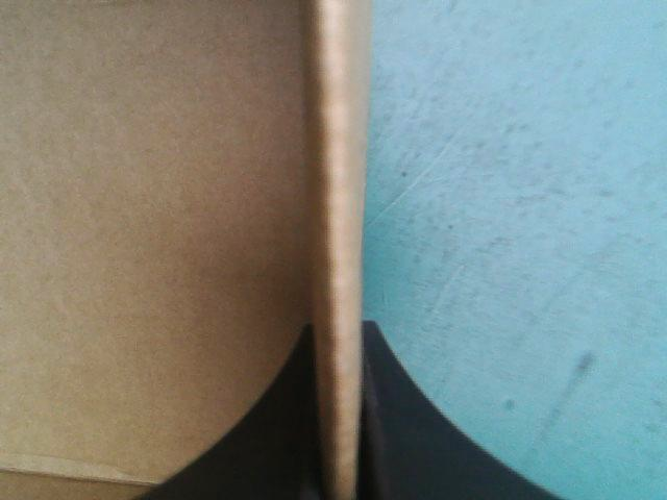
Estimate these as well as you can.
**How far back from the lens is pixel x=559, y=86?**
about 21.9 cm

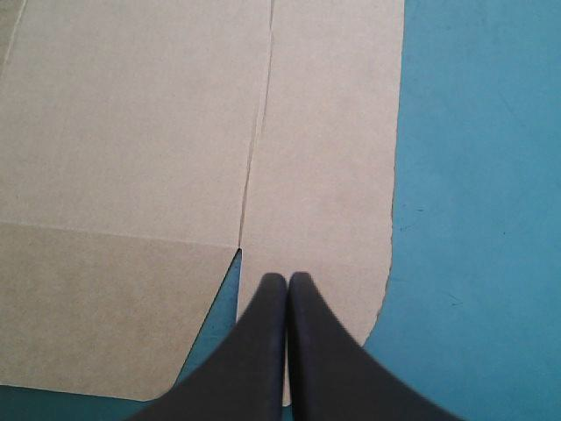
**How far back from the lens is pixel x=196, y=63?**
about 32.1 cm

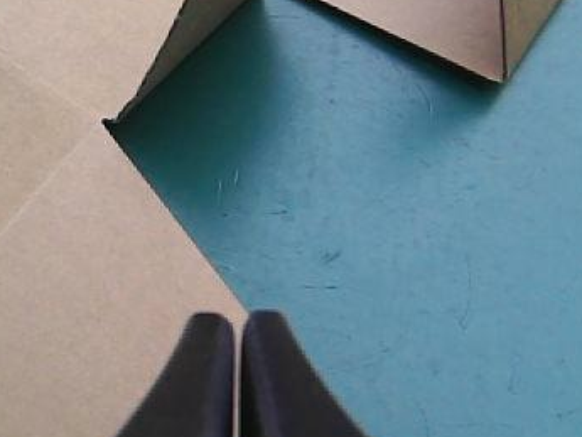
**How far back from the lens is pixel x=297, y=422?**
about 9.0 cm

